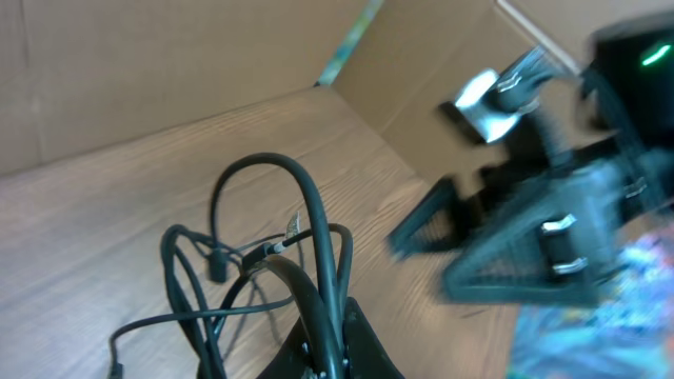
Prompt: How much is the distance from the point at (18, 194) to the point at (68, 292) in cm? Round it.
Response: 16

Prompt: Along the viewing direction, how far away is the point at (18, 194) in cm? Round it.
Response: 45

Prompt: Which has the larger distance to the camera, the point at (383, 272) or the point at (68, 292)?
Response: point at (383, 272)

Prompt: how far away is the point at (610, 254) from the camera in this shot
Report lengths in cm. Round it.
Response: 16

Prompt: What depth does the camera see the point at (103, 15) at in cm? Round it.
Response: 40

